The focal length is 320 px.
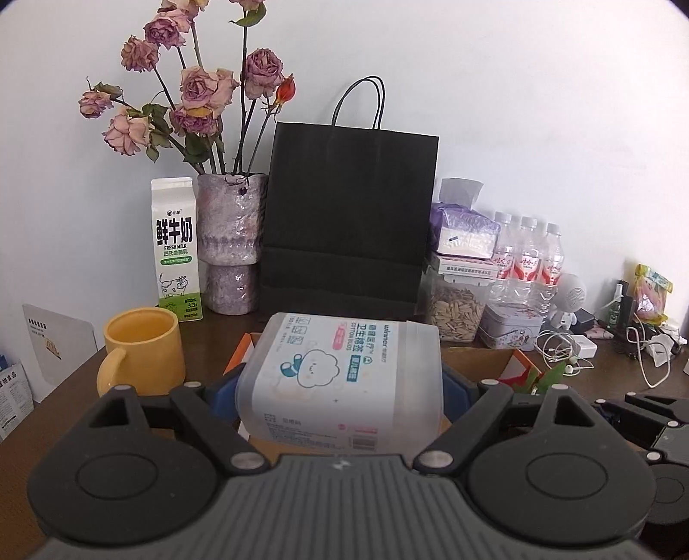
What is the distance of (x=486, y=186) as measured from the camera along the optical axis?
1.809 ft

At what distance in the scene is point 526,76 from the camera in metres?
0.47

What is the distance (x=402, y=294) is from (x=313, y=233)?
6.65 inches

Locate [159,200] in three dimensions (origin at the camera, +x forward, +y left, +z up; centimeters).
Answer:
(41.9, 27.6, 13.2)

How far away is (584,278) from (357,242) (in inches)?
21.83

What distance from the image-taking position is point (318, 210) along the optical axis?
482mm

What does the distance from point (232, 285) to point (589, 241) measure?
2.490 ft

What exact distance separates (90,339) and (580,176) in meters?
1.32

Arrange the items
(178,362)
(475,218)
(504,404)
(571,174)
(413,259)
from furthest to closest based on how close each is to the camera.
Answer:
1. (571,174)
2. (413,259)
3. (475,218)
4. (178,362)
5. (504,404)

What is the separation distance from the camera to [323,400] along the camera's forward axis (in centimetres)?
11.0

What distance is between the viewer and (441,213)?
444 mm

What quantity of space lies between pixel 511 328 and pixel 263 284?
0.43m

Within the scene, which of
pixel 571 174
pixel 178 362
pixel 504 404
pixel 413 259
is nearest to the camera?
pixel 504 404

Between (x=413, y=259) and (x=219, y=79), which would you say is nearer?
(x=219, y=79)

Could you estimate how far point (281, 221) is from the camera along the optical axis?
0.49m

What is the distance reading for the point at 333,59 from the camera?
0.49 meters

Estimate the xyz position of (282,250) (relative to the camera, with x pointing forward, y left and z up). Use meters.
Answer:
(0.502, 0.095, 0.060)

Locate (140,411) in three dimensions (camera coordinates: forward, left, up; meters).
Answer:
(0.072, 0.057, -0.034)

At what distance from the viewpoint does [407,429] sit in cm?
10.5

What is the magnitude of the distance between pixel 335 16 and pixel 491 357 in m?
0.65

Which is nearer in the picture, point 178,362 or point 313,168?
point 178,362

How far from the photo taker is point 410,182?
17.81 inches
